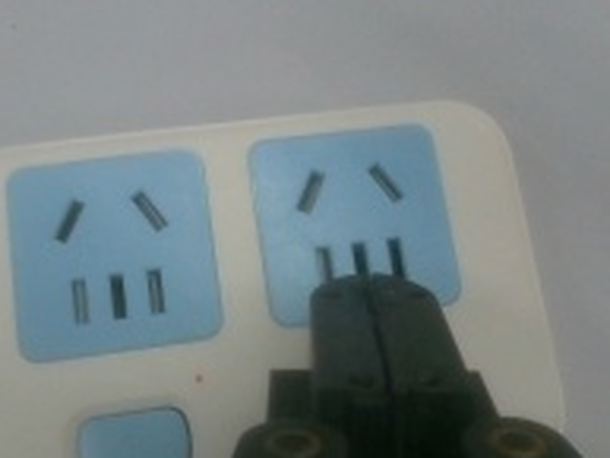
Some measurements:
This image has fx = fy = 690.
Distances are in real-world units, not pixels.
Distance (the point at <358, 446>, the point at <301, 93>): 10.4 cm
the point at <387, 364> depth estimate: 8.0 cm
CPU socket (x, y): Not in view
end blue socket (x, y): <355, 225>
